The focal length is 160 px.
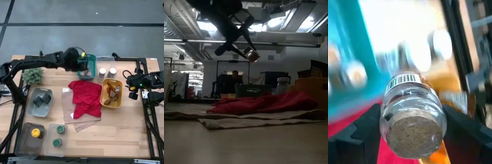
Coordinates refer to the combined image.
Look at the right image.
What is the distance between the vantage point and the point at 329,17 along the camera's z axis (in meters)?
0.25

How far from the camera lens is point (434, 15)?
18.41 inches

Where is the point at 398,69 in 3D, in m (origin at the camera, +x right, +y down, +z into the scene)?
(-0.021, -0.021, 0.267)

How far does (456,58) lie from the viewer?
0.54 meters

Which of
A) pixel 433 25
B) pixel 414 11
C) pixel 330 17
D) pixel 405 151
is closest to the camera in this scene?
pixel 405 151

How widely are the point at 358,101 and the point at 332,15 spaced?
0.16 m

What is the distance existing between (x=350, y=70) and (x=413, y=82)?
5.35 inches

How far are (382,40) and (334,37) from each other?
4.13 inches

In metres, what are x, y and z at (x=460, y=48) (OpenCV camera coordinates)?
(0.165, -0.111, 0.538)

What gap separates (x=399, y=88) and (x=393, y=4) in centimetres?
31.9

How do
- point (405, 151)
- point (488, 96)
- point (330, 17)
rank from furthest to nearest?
point (488, 96) > point (330, 17) > point (405, 151)

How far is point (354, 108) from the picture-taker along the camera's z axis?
253 mm

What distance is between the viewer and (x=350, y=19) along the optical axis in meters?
0.26

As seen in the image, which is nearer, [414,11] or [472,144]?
[472,144]

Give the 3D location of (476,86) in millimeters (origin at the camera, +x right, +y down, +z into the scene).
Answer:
(231, 16, 574)

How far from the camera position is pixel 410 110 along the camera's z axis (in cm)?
8.3

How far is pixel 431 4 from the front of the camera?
1.522 ft

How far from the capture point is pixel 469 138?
6.8 centimetres

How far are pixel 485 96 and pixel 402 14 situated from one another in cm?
37.0

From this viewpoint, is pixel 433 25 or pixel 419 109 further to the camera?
pixel 433 25

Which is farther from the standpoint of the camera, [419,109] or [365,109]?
[365,109]

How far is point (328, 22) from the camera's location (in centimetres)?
24.9

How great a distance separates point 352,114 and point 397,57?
0.12 metres
